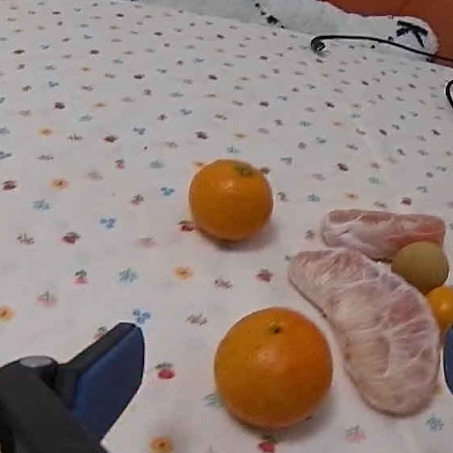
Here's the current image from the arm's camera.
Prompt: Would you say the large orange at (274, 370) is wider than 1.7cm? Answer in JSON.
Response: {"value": true}

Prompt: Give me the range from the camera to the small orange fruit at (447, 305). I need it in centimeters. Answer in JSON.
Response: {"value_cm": 25.6}

